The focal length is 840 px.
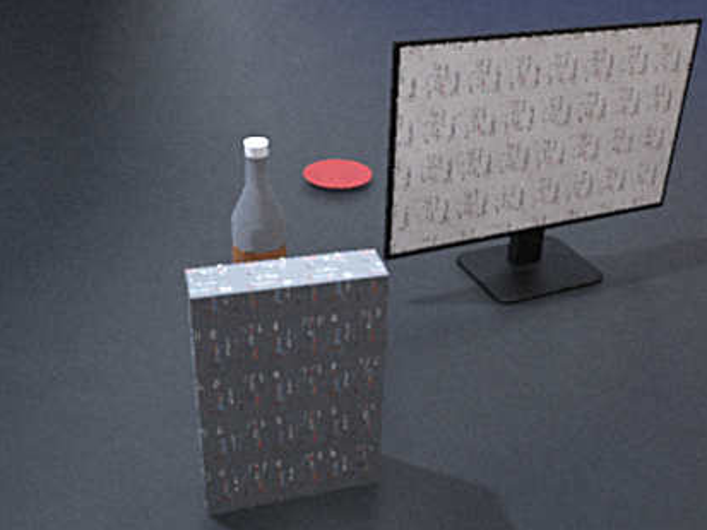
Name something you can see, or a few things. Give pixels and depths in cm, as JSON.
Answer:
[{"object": "plate", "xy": [338, 173], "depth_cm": 179.3}, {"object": "box", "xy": [288, 375], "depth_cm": 91.3}, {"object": "monitor", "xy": [531, 144], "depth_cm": 132.8}]

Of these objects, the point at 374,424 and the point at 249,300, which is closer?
the point at 249,300

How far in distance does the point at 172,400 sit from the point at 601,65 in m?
0.820

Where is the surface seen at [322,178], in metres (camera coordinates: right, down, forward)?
(-0.063, -0.181, 1.769)

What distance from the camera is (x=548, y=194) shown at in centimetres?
139.3

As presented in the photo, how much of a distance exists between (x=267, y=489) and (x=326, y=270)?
0.279 metres

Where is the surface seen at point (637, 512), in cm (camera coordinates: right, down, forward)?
(33.6, 29.2, 98.6)

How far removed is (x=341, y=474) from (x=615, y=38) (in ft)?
2.597

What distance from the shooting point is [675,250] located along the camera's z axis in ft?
5.051

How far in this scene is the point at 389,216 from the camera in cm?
128.8

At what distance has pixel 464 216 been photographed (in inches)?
52.95

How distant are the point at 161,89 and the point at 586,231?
3.955 ft

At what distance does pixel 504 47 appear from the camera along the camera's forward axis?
1220 millimetres

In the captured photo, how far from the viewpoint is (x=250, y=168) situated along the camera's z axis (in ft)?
3.811

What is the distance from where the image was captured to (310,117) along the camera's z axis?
2.092 m

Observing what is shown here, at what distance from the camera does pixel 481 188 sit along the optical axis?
133.2cm

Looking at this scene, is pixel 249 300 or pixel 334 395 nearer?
pixel 249 300
